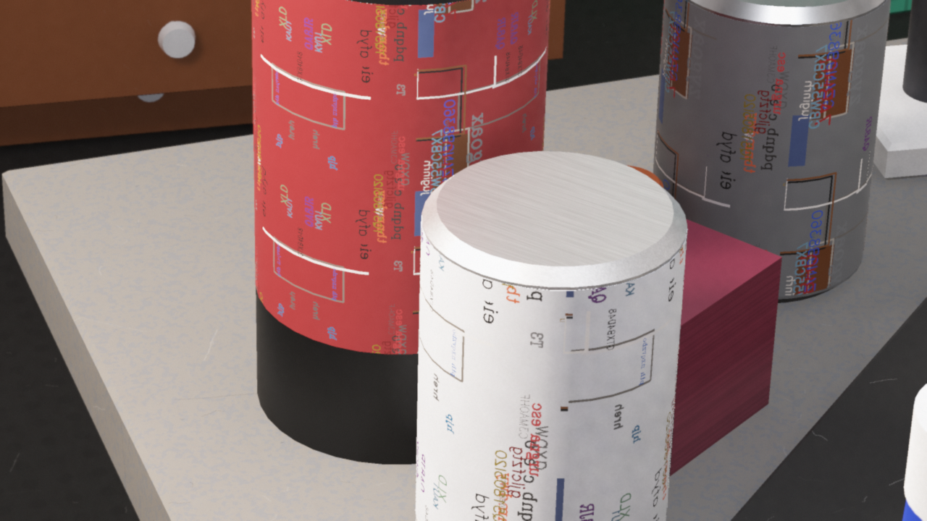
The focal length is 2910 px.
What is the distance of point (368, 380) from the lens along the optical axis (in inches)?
34.51

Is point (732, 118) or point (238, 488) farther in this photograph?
point (732, 118)

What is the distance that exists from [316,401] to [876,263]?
22.6cm

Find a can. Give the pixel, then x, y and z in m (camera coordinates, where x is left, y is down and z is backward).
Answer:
[548, 341], at (-0.023, 0.022, -0.786)

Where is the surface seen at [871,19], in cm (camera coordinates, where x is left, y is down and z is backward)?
(-13.1, -7.8, -93.7)

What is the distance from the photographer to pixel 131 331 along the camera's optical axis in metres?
0.955

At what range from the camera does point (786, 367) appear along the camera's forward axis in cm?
94.5

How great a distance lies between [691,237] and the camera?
2.979 feet

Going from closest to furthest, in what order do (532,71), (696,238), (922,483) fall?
1. (922,483)
2. (532,71)
3. (696,238)

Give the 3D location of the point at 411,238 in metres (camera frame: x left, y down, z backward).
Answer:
(0.015, -0.006, -0.851)

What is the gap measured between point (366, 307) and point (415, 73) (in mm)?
80

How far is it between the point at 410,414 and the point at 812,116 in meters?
0.170

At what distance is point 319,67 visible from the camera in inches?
32.68

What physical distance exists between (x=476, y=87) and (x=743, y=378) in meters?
0.140

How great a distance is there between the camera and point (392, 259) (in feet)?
2.804

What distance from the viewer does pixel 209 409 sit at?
0.915 m

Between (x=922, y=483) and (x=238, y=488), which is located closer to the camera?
(x=922, y=483)

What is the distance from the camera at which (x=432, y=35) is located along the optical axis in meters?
0.819
